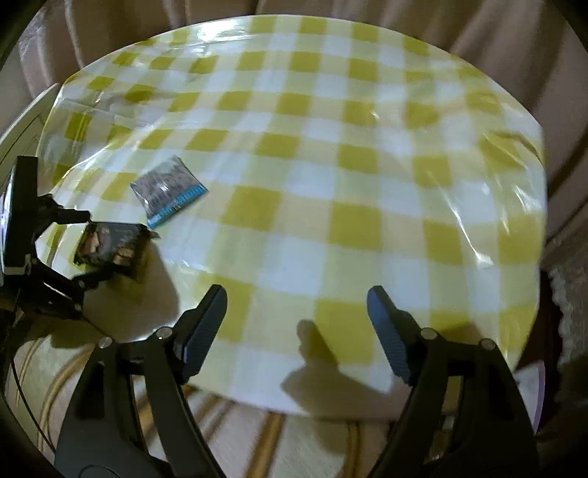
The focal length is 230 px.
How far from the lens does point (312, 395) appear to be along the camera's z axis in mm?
148

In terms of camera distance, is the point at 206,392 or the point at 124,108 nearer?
the point at 206,392

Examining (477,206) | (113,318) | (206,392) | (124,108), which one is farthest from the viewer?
(124,108)

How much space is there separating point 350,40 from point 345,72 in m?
0.09

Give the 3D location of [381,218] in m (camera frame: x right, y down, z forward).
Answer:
(0.094, -0.012, 0.243)

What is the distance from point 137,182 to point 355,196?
287 millimetres

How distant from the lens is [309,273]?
0.21 m

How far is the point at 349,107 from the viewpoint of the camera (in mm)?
347

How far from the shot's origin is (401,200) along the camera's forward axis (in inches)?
10.21

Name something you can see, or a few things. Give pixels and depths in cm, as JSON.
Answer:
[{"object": "blue-edged bag", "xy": [166, 190], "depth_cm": 23.7}, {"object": "black packet", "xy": [109, 244], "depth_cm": 19.6}]

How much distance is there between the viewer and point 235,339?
17.1 centimetres

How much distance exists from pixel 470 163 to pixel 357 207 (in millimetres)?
180

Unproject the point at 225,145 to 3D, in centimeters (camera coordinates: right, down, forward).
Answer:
(-10.6, -12.3, 30.5)

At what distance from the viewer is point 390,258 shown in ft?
0.71

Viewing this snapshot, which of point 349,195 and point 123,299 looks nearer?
point 123,299

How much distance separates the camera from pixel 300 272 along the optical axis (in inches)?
8.18

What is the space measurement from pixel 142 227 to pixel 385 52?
52.3 cm

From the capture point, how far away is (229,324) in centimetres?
17.8
